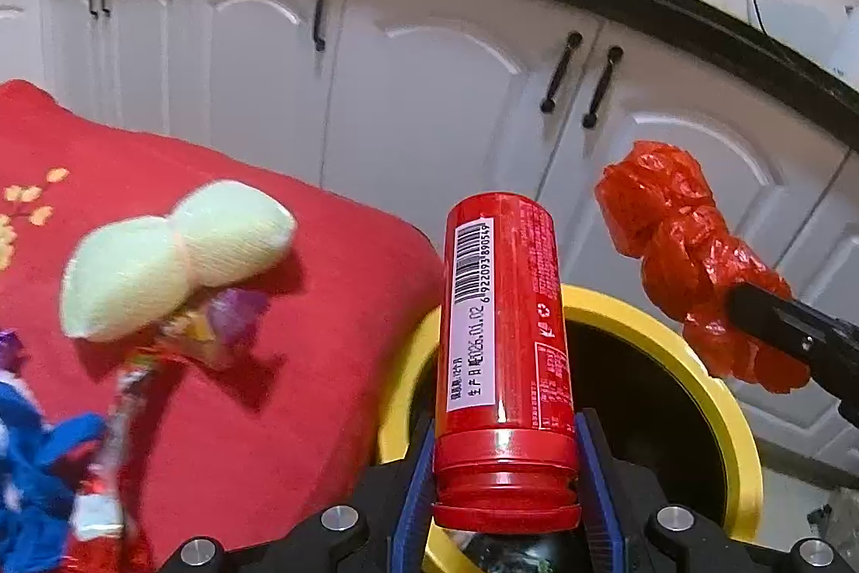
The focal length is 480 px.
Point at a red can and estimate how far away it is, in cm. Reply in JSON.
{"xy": [507, 359], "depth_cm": 10.9}
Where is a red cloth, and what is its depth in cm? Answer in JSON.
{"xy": [254, 444], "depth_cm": 17.3}
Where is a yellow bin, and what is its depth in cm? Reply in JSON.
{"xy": [743, 444], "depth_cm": 31.9}
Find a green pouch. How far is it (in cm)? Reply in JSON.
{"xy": [177, 265], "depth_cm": 18.7}
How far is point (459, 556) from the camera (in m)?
0.219
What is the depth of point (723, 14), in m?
0.874
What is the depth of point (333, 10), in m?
0.612
